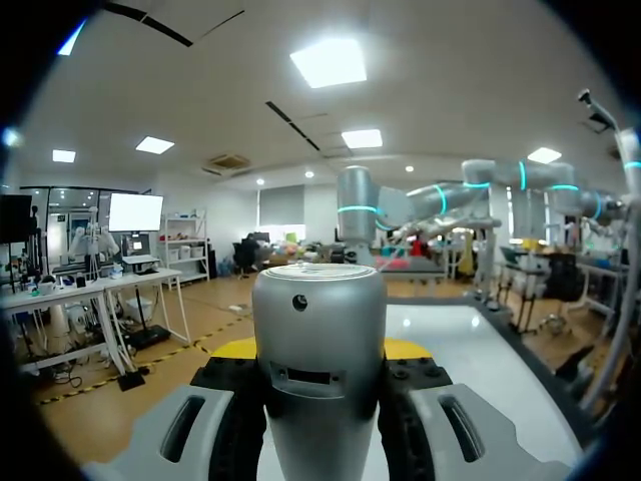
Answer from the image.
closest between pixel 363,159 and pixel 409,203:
pixel 409,203
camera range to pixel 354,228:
0.5 m
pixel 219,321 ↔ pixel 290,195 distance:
3.9 m
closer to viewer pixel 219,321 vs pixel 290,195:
pixel 219,321
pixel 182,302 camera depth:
2.8 m
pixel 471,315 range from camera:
0.6 m
